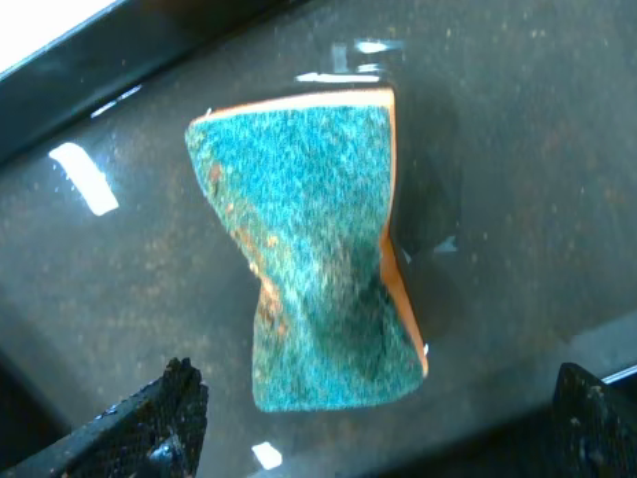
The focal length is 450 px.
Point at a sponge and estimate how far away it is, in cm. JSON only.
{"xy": [291, 154], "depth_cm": 11.6}
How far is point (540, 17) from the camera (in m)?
0.13
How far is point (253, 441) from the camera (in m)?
0.18
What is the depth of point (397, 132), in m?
0.14
